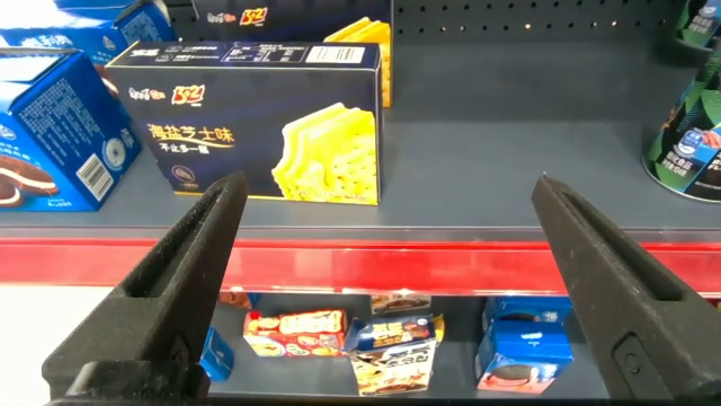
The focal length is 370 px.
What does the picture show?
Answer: A dark gripper reaches toward store shelves holding boxed and bagged snacks, with a red strip along the edge of the upper shelf.
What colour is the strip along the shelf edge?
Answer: The strip is red.
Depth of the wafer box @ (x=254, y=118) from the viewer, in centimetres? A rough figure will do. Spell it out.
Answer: twenty-two centimetres
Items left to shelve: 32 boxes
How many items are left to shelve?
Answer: There are 32 boxes left to shelve.
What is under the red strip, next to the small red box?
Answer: a small snack bag
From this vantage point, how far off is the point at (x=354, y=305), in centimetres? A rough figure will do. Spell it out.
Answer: sixty-three centimetres
